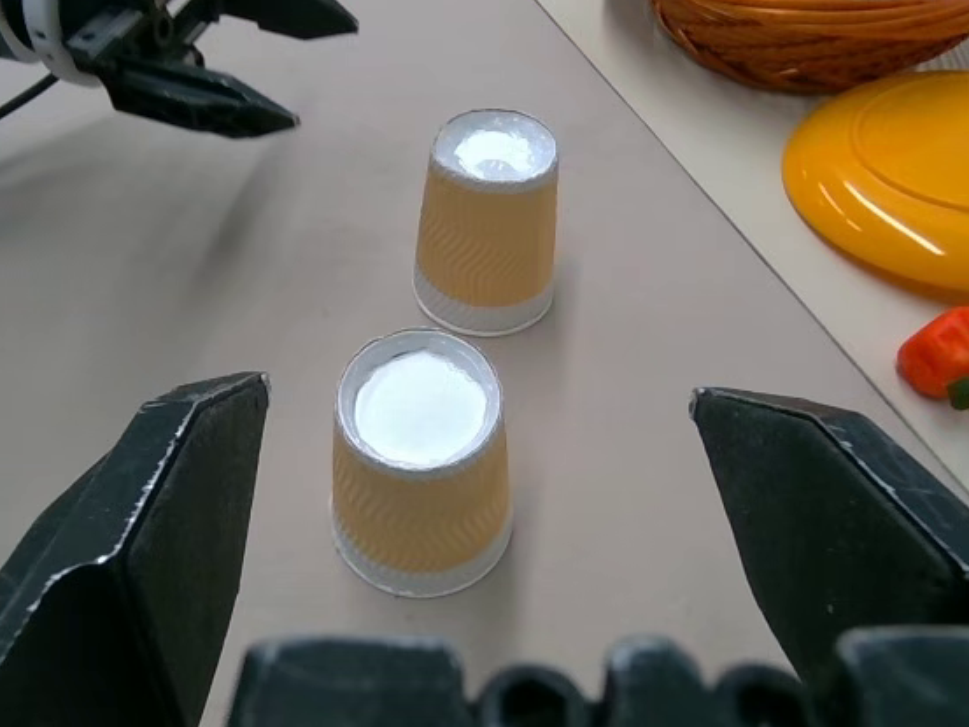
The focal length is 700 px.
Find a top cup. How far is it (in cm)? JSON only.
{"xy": [488, 212], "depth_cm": 28.5}
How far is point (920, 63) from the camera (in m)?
0.462
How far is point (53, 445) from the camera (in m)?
0.293
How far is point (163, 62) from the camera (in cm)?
28.2
